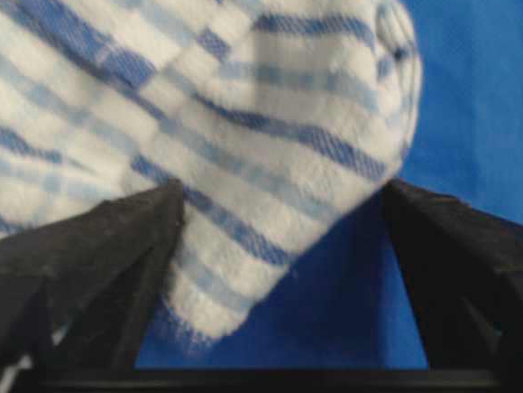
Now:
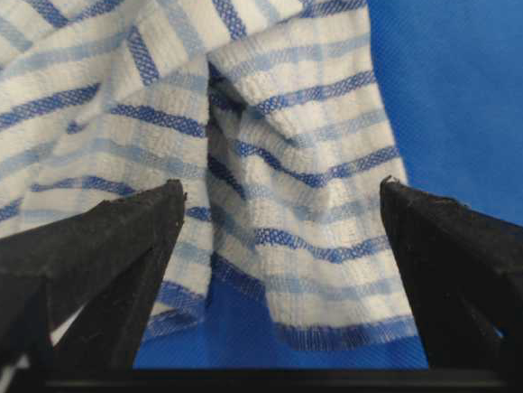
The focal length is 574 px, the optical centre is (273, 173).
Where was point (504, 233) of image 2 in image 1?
on the gripper
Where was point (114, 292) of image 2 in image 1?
on the gripper
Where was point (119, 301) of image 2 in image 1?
on the gripper
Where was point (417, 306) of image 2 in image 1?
on the gripper
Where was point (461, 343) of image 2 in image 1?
on the gripper
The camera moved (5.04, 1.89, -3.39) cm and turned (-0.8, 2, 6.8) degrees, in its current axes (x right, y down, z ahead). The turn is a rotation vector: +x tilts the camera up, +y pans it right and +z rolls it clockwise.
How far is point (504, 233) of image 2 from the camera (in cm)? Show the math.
Match in image 1: it moves with the camera, so can't triangulate
Depth by eye ≈ 10.3 cm
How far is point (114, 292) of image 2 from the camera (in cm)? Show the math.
Match in image 1: it moves with the camera, so can't triangulate
Depth by eye ≈ 12.9 cm
